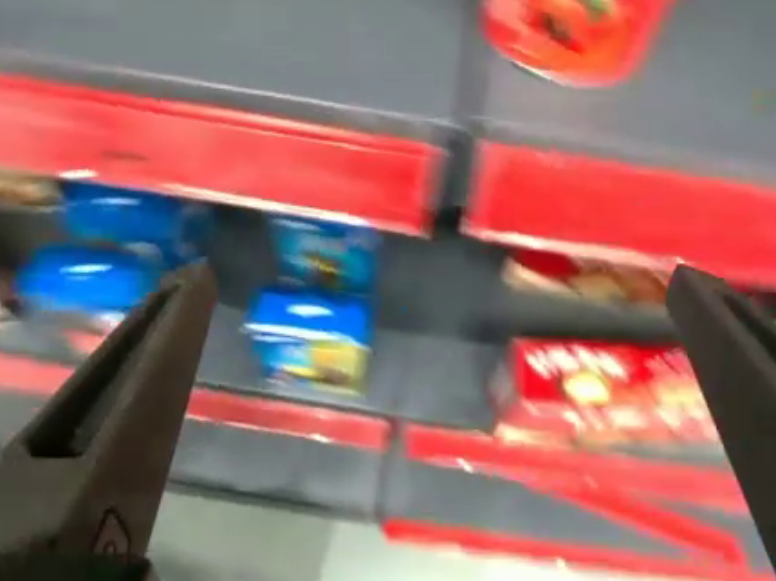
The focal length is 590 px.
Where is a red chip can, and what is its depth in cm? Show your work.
Position in the image: (578, 17)
Endpoints: (486, 30), (655, 30)
Size in pixels = 655 - 486 = 169 px
Physical size: about 7.4 cm
Depth = focal length * physical size / size in pixels = 590 * 7.4 / 169 = 25.8 cm
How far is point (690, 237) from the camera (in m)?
0.27
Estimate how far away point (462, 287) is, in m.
0.70
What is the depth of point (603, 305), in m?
0.70
